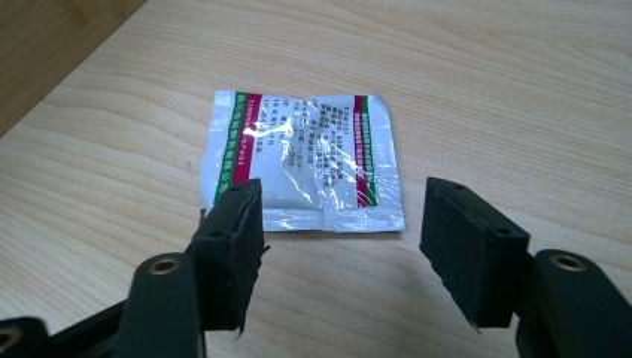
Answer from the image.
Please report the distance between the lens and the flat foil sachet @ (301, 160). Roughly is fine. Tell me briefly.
13 centimetres or so.
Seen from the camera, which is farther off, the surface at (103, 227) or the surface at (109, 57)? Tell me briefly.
Farther: the surface at (109, 57)
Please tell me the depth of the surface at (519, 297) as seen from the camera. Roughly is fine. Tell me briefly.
7 centimetres.
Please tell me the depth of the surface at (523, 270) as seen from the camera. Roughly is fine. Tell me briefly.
7 centimetres.
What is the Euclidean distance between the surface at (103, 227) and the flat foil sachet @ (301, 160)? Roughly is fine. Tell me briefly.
approx 9 centimetres
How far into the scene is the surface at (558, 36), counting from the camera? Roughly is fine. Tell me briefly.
Maybe 17 centimetres.
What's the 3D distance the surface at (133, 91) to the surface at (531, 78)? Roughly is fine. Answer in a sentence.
I get 21 centimetres.
